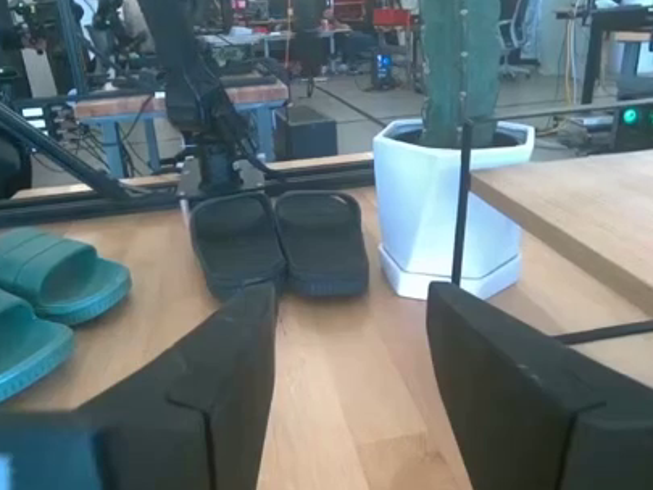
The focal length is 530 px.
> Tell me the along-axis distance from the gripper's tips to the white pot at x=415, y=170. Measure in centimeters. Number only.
31.7
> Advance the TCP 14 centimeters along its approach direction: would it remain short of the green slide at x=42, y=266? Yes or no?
Yes.
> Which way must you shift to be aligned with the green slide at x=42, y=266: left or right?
left
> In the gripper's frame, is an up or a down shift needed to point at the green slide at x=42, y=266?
down
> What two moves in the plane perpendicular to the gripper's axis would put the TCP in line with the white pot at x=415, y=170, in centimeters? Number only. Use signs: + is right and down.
[7.2, 5.2]
